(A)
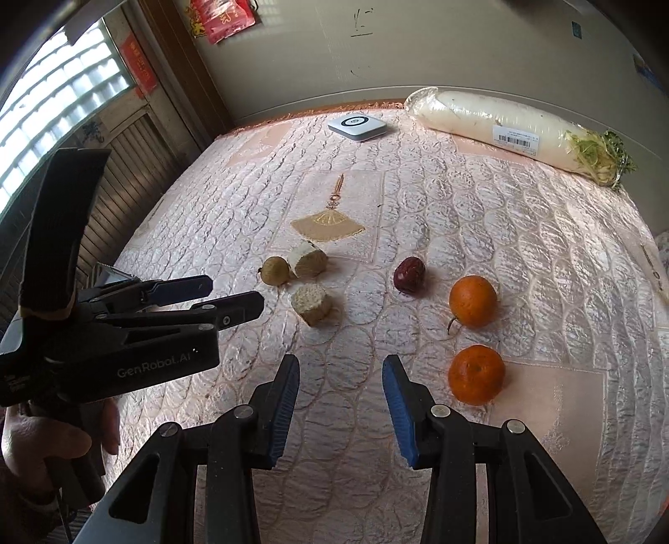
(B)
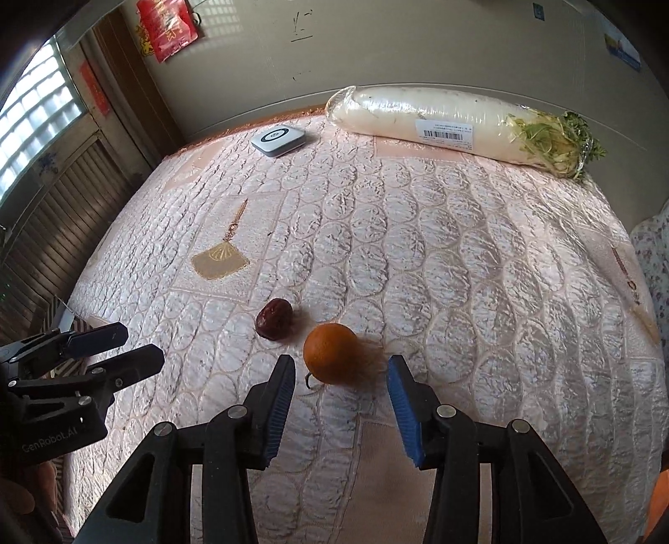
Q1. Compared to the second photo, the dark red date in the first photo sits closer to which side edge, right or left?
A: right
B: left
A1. A

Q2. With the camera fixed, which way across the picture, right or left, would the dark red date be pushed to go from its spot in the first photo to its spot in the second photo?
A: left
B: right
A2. A

